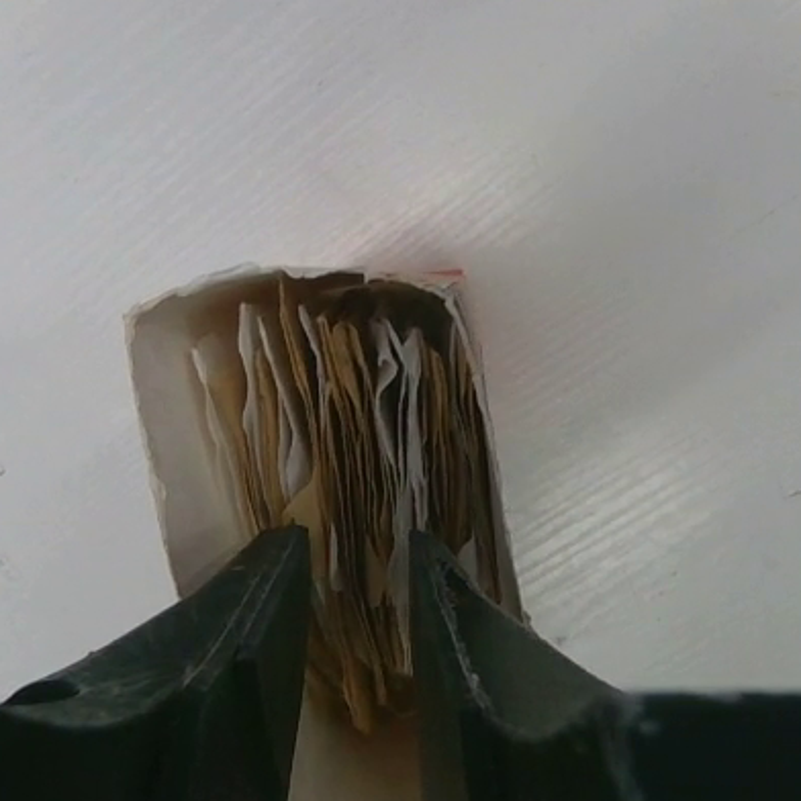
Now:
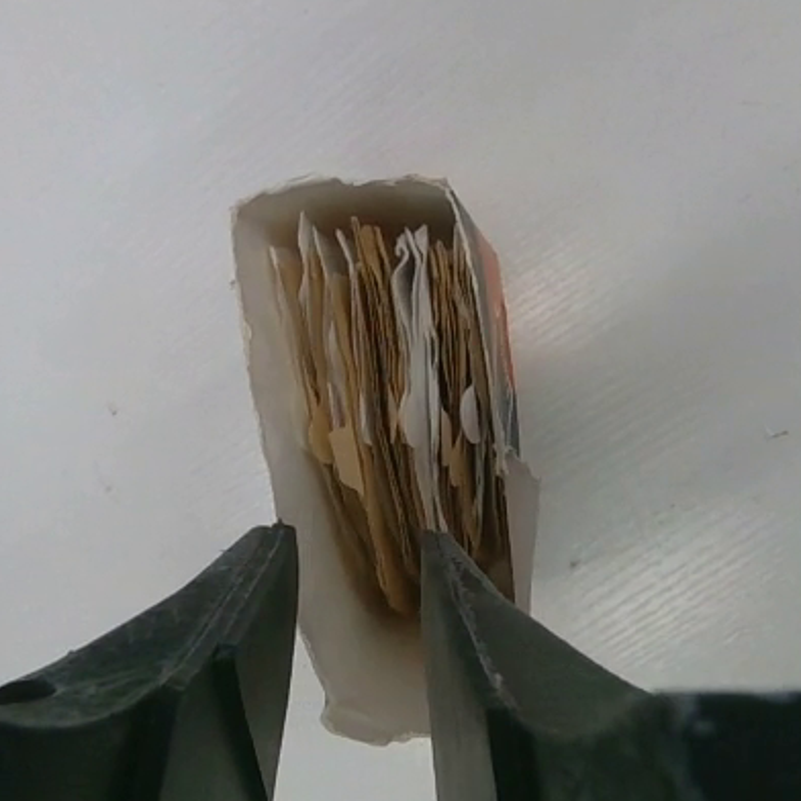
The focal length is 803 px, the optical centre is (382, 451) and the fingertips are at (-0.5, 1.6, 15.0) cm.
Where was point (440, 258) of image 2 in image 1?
[436, 374]
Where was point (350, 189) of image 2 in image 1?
[301, 283]
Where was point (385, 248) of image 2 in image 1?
[363, 358]
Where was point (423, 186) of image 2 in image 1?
[412, 289]
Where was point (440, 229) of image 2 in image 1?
[434, 338]
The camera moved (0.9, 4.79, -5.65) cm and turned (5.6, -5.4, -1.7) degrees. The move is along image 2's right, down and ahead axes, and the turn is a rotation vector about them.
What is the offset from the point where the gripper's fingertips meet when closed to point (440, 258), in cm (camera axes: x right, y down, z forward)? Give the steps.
In image 1: (436, 374)
Lens distortion: small
With the camera's turn undone = (436, 374) rotated by (-5.6, 5.4, 1.7) degrees = (513, 455)
Disparity in y = 455 - 258 = 197 px
Pixels from centre = 455 - 451 = 4 px
Depth = (focal length * move down - pixels from centre * move ahead) / disparity = (803 * 4.79 - 4 * (-5.65)) / 197 = (3846.37 - (-22.6)) / 197 = 3868.97 / 197 = 19.6 cm
Right of the camera = (x - centre x) * depth / focal length = (440 - 382) * 19.6 / 803 = 1.4 cm
Down from the camera = (y - centre y) * depth / focal length = (258 - 451) * 19.6 / 803 = -4.7 cm
From the fingertips = (right, down, depth) - fingertips = (1.4, -4.7, 19.6) - (-0.5, 1.6, 15.0) = (1.9, -6.3, 4.6) cm
Is that point where the fingertips would close? no
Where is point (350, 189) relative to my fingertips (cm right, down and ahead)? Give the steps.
In image 1: (301, 283)
Lens distortion: small
With the camera's turn undone = (301, 283) rotated by (-5.6, 5.4, 1.7) degrees = (381, 363)
Disparity in y = 363 - 189 = 174 px
Pixels from centre = 363 - 451 = -88 px
Depth = (focal length * move down - pixels from centre * move ahead) / disparity = (803 * 4.79 - (-88) * (-5.65)) / 174 = (3846.37 - 497.2) / 174 = 3349.17 / 174 = 19.2 cm
Right of the camera = (x - centre x) * depth / focal length = (350 - 382) * 19.2 / 803 = -0.8 cm
Down from the camera = (y - centre y) * depth / focal length = (189 - 451) * 19.2 / 803 = -6.3 cm
From the fingertips = (right, down, depth) - fingertips = (-0.8, -6.3, 19.2) - (-0.5, 1.6, 15.0) = (-0.3, -7.9, 4.2) cm
Is that point where the fingertips would close? no
